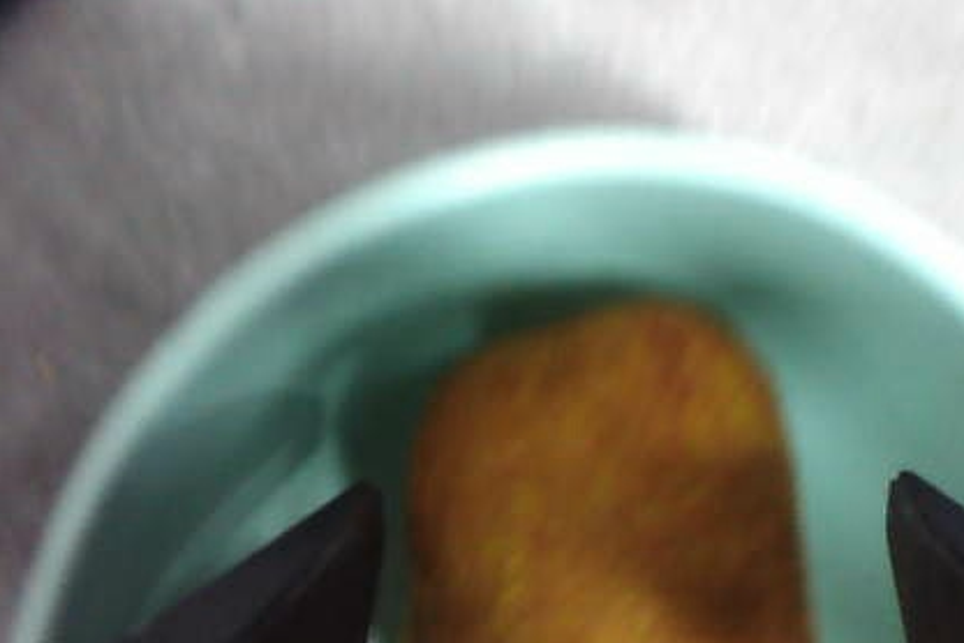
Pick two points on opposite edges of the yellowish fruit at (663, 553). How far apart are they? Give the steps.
Physical span ≈ 4.9 cm
Edges: (408, 553), (803, 553)
Span in pixels = 803 − 408 = 395 px
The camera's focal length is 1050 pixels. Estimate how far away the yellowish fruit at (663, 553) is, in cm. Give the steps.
Depth = focal length × physical span ÷ span in pixels = 1050 × 4.9 ÷ 395 = 13.0 cm
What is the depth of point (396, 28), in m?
0.169
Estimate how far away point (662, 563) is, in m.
0.121
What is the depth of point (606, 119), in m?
0.173
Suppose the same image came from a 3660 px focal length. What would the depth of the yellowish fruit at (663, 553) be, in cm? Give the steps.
Depth = focal length × physical span ÷ span in pixels = 3660 × 4.9 ÷ 395 = 45.4 cm
